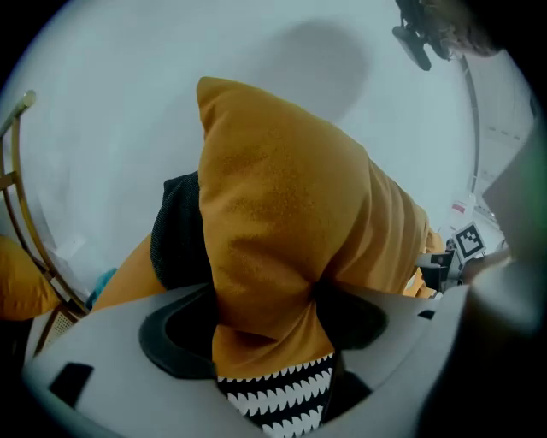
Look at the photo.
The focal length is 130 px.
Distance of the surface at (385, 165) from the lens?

0.287 m

